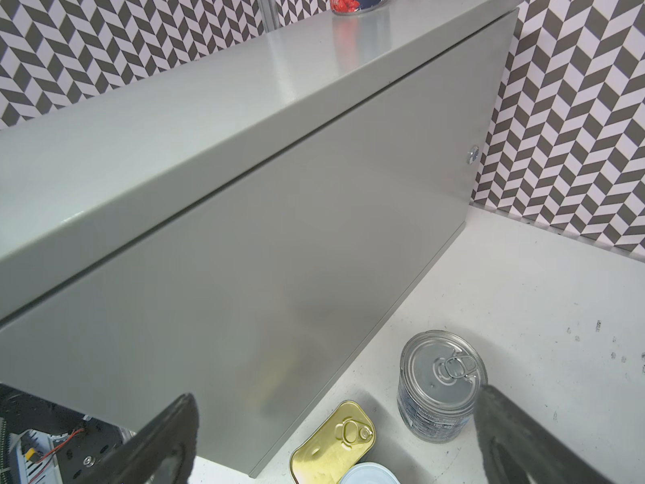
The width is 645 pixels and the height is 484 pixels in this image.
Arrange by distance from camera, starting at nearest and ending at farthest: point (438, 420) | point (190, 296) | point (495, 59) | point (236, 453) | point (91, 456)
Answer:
point (190, 296) → point (438, 420) → point (236, 453) → point (495, 59) → point (91, 456)

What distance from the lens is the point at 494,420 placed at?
74 mm

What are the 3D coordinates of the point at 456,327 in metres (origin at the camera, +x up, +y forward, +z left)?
(-0.126, 0.412, -0.212)

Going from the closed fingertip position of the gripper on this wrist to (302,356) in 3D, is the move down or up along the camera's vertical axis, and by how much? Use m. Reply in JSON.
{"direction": "down", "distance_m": 0.064}

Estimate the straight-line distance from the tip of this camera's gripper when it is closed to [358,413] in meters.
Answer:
0.261

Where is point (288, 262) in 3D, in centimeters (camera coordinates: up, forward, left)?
(-1.7, 21.5, 2.5)

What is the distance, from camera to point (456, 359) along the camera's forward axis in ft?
0.906

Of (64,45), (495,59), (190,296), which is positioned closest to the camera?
(190,296)

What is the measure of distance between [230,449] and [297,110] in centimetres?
30.3

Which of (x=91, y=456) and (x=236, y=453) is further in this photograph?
(x=91, y=456)

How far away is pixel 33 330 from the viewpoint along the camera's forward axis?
0.117m

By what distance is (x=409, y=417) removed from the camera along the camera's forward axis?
0.303m

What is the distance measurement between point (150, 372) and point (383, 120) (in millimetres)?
241

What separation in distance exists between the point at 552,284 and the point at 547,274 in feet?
0.065

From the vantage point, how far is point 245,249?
7.08 inches

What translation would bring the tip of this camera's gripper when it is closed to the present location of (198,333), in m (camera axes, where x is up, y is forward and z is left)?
(-0.003, 0.088, 0.084)

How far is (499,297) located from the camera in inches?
17.09

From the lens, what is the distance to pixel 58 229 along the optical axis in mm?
113

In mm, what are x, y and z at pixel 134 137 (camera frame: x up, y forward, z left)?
(58, 170, 112)

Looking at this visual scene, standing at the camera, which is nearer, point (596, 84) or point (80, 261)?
point (80, 261)

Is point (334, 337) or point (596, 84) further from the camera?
point (596, 84)

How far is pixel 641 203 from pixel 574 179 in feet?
0.312

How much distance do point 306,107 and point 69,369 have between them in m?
0.183

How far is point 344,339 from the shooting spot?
351 millimetres

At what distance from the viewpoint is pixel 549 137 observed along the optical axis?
0.463m

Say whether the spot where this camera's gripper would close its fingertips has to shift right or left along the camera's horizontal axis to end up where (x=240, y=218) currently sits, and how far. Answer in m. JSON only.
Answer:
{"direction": "left", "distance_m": 0.051}

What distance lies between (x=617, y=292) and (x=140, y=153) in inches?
24.87
